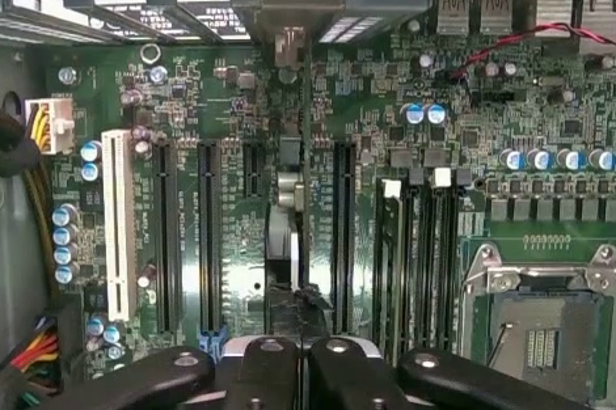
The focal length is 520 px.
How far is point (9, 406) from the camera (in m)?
0.20
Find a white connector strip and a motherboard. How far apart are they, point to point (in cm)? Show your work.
White connector strip: pixel (118, 185), depth ≈ 22.7 cm
Motherboard: pixel (462, 170), depth ≈ 22.3 cm
Gap in the image plane ≈ 15.0 cm
Depth gap = 22.7 - 22.3 = 0.4 cm
Distance = √(gap in the image plane² + depth gap²) = √(15.0² + 0.4²) = 15.0 cm
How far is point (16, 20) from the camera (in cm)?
14.5
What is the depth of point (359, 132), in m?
0.23
